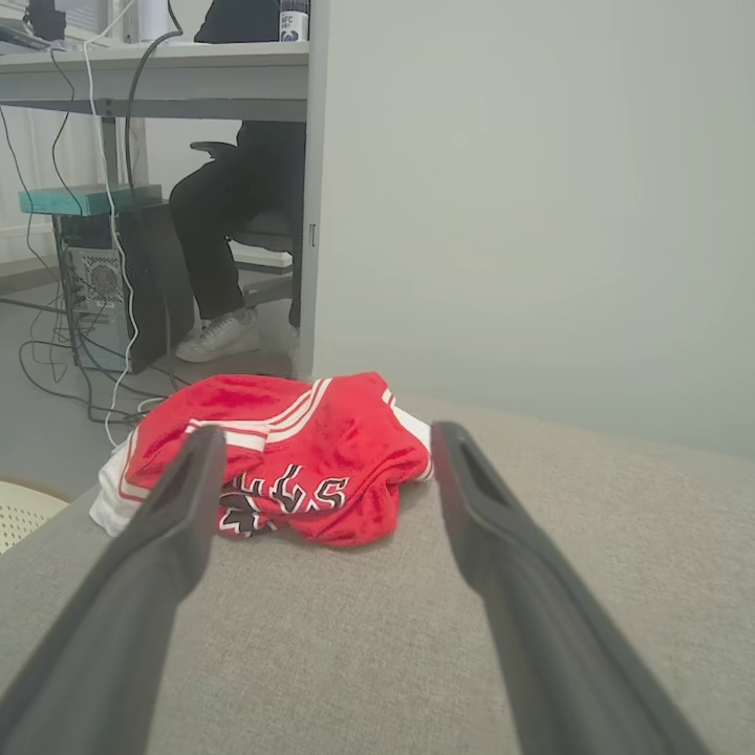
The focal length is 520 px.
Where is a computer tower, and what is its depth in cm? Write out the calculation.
Pixel: (101, 305)
Opposite edges: (116, 213), (137, 371)
Size in the image = sqrt((137 - 116)^2 + (371 - 213)^2) = 159 px
True size ≈ 45.6 cm
Distance = focal length * true size / size in the image = 520 * 45.6 / 159 = 149.1 cm
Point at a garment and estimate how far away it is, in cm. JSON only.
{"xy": [324, 444], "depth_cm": 38.1}
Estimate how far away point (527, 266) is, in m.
0.737
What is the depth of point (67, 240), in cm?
136.8
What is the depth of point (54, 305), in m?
2.251
